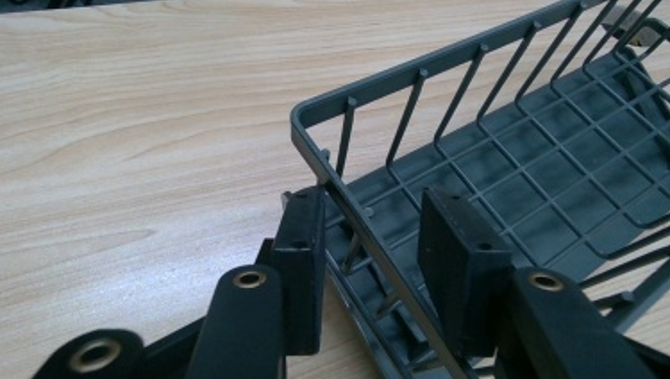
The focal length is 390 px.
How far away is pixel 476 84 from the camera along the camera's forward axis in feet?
0.867

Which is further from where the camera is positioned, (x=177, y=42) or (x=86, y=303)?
(x=177, y=42)

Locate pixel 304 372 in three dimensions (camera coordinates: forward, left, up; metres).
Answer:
(0.170, 0.013, -0.081)

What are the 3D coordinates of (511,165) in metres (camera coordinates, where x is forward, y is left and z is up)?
(0.195, -0.089, 0.012)

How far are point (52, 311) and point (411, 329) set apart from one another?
0.520 ft

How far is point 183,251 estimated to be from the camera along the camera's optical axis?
19.1cm

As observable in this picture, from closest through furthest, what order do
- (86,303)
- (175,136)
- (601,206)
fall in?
(86,303)
(601,206)
(175,136)

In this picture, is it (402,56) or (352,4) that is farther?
(352,4)

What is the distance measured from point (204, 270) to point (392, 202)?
0.315 ft

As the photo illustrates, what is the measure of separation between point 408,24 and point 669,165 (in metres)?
0.187

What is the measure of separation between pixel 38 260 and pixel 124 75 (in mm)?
119

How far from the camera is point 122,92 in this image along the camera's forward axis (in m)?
0.234

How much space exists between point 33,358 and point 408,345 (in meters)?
0.158

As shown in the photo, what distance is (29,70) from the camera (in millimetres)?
234

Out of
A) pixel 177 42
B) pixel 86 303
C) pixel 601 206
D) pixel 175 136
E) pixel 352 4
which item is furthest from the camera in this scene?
pixel 352 4

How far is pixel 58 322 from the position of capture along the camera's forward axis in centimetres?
17.0

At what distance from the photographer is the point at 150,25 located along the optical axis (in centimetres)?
26.2

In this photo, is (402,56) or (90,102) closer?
(90,102)

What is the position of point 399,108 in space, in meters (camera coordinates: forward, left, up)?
(0.248, -0.041, 0.052)

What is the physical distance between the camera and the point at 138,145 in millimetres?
217

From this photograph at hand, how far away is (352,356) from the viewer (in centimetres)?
17.5

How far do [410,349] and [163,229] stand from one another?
0.430ft

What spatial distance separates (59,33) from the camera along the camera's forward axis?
0.251 metres
